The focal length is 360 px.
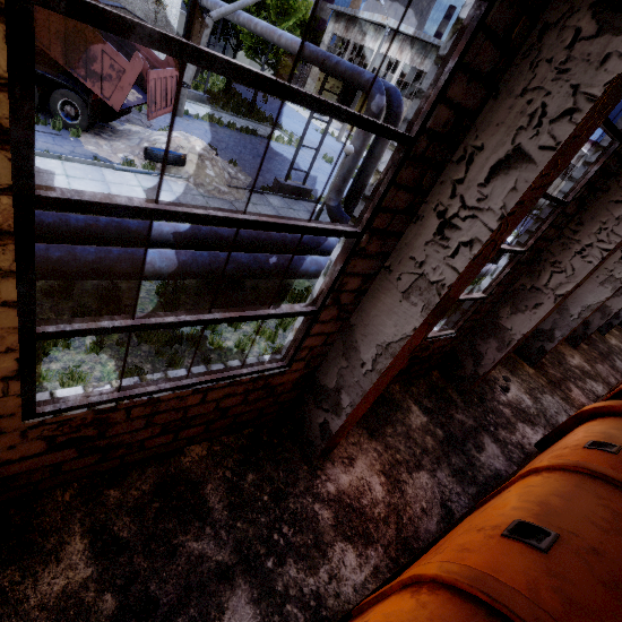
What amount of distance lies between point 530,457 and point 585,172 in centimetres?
559

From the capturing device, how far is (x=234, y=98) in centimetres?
2780

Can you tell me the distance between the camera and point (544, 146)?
3093 mm

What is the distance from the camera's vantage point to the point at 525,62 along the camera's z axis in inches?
124

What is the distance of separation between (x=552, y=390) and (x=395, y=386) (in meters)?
6.05

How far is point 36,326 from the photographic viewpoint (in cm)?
253

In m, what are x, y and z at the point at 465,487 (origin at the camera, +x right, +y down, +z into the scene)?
(2.73, 3.15, 6.64)

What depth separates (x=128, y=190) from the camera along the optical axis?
411 inches

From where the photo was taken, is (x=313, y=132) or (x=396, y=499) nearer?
(x=396, y=499)

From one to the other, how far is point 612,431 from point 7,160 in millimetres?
8496

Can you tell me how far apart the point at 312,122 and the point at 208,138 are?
870 inches

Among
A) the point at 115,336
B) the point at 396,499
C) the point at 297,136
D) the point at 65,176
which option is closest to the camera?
the point at 396,499

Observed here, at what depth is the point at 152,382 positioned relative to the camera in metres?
3.72

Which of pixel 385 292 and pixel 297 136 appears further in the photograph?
pixel 297 136

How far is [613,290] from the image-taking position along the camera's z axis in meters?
9.97

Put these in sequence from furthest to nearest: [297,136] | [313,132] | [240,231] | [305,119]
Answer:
[305,119] > [313,132] > [297,136] > [240,231]

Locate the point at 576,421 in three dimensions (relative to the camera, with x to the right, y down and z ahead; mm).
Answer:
(5326, 2214, 7608)

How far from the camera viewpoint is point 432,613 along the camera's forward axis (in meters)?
2.91

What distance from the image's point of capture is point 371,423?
6.75 meters

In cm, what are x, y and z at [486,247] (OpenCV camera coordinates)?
(169, -63, 360)

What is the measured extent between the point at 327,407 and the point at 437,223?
115 inches

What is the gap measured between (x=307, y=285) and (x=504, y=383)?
19.4 ft

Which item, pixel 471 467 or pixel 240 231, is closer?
pixel 471 467
